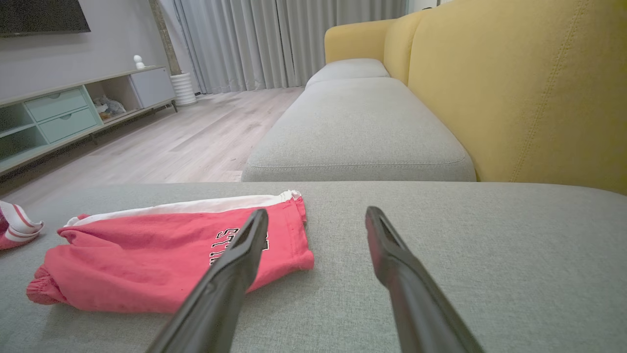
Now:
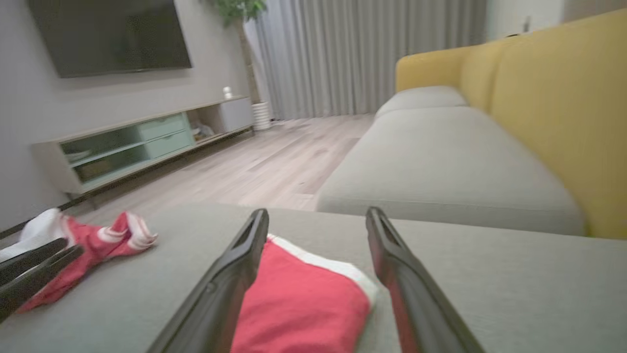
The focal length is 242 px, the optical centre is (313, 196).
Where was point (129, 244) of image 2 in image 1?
[7, 236]
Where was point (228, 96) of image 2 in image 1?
[140, 66]
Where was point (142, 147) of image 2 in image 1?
[33, 130]
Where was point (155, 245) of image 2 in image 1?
[42, 234]
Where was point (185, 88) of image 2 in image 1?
[83, 56]
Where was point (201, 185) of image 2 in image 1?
[115, 170]
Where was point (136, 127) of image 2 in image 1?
[21, 106]
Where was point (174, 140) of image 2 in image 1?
[75, 120]
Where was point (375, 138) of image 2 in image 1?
[301, 107]
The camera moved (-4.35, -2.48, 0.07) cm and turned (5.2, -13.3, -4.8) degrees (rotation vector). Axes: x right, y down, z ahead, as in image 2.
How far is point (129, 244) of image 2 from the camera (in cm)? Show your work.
Match in image 1: (7, 236)
Lens distortion: too large to triangulate
Estimated depth ≈ 40.4 cm
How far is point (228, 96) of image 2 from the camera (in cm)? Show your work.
Match in image 1: (140, 66)
Lens distortion: small
Without the rotation = (140, 66) rotated by (-5.2, 13.3, 4.8) degrees = (227, 96)
Shift in x = 227 - 228 = -1 px, too small to triangulate
Estimated depth ≈ 297.1 cm
